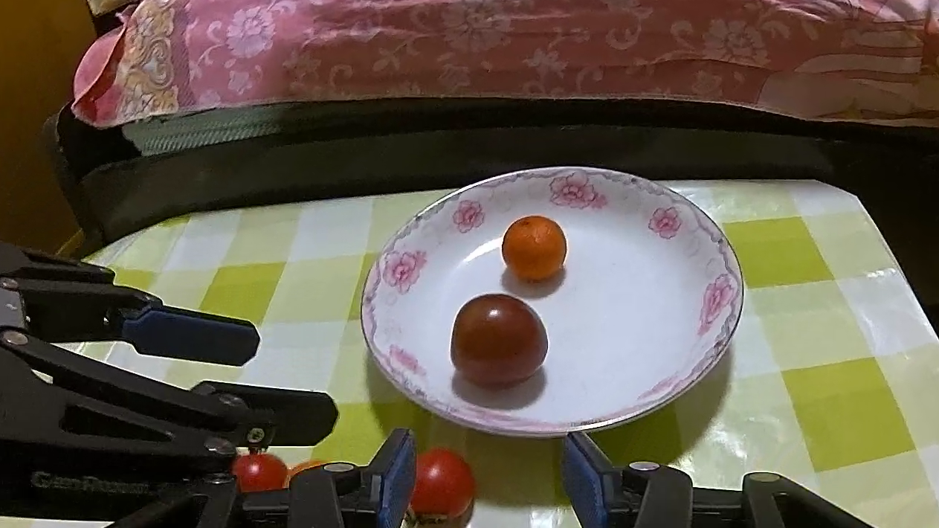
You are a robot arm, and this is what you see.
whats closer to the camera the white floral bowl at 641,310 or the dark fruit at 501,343 the dark fruit
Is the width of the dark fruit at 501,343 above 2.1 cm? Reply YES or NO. YES
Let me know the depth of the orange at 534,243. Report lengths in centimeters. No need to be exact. 28 cm
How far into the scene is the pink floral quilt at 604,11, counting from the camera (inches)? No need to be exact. 12 in
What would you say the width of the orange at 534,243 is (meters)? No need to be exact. 0.03 m
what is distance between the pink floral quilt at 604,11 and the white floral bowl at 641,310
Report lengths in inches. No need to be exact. 7 in
